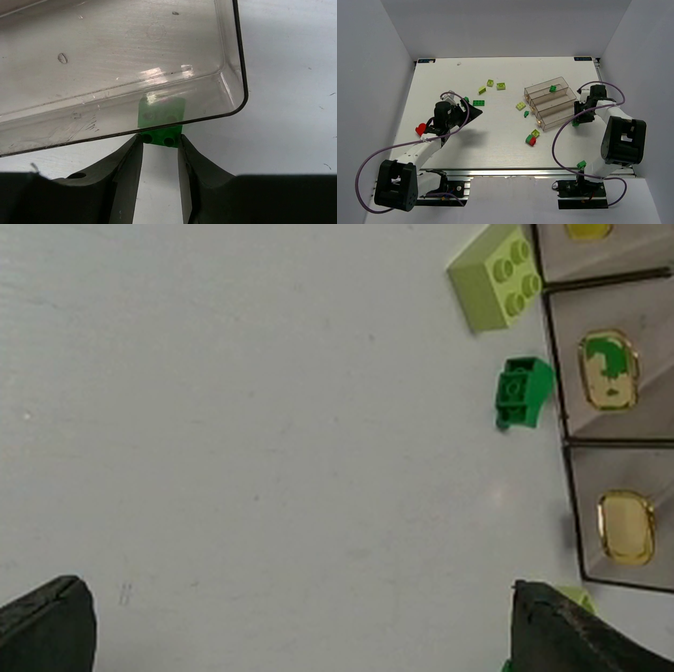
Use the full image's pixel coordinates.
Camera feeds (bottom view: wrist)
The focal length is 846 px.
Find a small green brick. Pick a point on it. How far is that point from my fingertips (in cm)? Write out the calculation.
Where the fingertips would meet: at (299, 599), depth ≈ 14.9 cm
Small green brick: at (522, 389), depth ≈ 38.1 cm
Forward = object depth - fingertip depth = 38.1 - 14.9 = 23.2 cm
Right of the fingertips ≈ 9.3 cm
Down from the fingertips ≈ -6.9 cm
Straight-line distance = sqrt(forward^2 + right^2 + down^2) = sqrt(23.2^2 + 9.3^2 + (-6.9)^2) = 25.9 cm
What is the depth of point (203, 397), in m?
0.267
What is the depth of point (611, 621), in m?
0.487
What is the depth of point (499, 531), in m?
0.394
